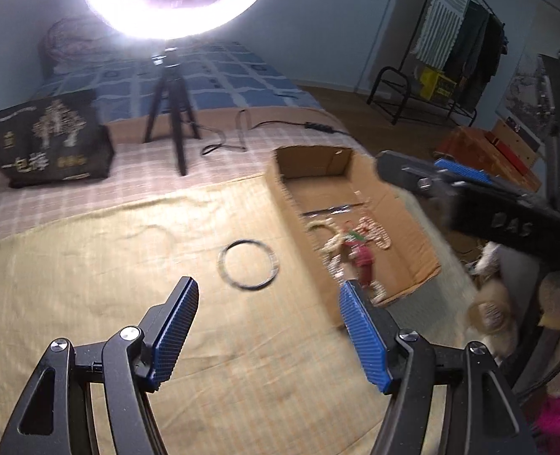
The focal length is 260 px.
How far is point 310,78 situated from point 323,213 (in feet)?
5.91

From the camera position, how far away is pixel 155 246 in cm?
30.0

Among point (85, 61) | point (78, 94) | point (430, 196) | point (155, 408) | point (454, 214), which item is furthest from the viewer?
point (85, 61)

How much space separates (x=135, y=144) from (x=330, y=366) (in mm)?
480

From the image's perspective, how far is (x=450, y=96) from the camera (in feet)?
5.86

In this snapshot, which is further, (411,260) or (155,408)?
(411,260)

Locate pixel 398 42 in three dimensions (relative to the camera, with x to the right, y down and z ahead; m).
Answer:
(1.080, -1.602, 1.685)

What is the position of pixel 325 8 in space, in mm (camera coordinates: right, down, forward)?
(347, -1524, 1319)

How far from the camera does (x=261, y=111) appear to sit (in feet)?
1.97

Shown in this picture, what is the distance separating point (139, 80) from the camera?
2.125ft

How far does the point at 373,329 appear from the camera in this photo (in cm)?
8.1

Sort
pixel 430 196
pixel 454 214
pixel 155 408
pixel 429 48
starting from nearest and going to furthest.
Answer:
pixel 454 214, pixel 430 196, pixel 155 408, pixel 429 48

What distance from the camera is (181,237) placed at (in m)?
0.32

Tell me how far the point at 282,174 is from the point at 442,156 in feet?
5.18

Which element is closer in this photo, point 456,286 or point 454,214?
point 454,214

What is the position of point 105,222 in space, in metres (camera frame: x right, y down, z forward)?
(-0.238, -0.005, 0.298)

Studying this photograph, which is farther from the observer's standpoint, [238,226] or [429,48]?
[429,48]

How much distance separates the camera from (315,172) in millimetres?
446

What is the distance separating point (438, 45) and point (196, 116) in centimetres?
202.7

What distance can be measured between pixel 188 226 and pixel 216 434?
0.838 ft

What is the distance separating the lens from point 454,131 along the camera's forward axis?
1.34 metres

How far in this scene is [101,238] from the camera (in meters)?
0.28

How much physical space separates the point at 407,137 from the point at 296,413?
6.122 ft
